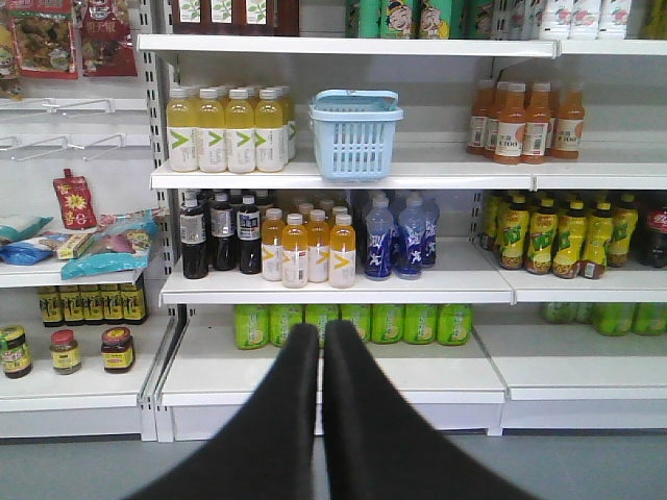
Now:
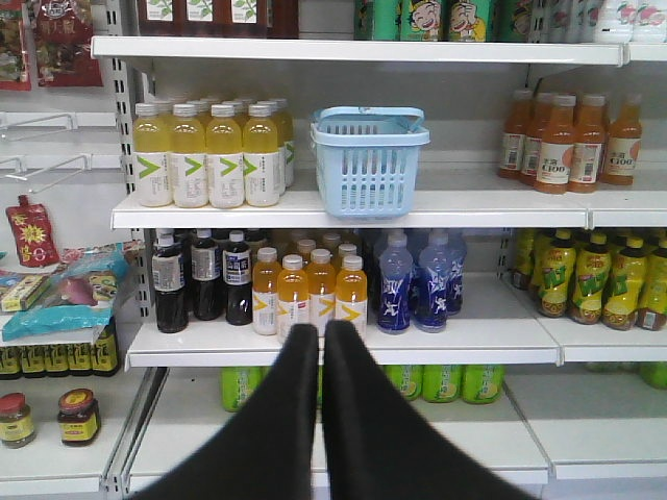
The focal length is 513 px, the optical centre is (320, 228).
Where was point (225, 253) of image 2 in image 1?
[239, 214]
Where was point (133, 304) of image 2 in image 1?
[159, 263]
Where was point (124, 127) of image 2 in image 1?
[153, 111]
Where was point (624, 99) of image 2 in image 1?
[569, 87]
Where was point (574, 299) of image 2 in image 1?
[529, 254]
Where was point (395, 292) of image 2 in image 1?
[379, 245]
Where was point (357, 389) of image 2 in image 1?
on the gripper
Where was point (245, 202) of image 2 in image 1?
[256, 168]
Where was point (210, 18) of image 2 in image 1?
[229, 20]
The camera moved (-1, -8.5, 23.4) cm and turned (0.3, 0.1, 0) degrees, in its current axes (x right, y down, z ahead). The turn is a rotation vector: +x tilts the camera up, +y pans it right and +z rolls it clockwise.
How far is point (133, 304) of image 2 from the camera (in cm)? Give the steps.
Same point in image 1: (159, 263)
Lens distortion: small
Corrected for the turn = (159, 263) rotated by (-0.3, -0.1, 0) degrees = (158, 266)
Shift in y = 266 − 304 = -38 px
Pixels from centre = 266 − 228 = 38 px
Depth = (focal length × move down − pixels from centre × move ahead) ÷ shift = (513 × (-8.5) − 38 × 23.4) ÷ (-38) = (-4360.5 − 889.2) ÷ (-38) = -5249.7 ÷ (-38) = 138.2 cm
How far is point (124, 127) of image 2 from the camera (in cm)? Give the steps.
Same point in image 1: (153, 111)
Lens distortion: small
Corrected for the turn = (153, 111) rotated by (-0.3, -0.1, 0) degrees = (152, 114)
Shift in x = 152 − 124 = 28 px
Pixels from centre = 152 − 320 = -168 px
Depth = (focal length × move right − pixels from centre × move ahead) ÷ shift = (513 × (-1) − (-168) × 23.4) ÷ 28 = (-513 − (-3931.2)) ÷ 28 = 3418.2 ÷ 28 = 122.1 cm
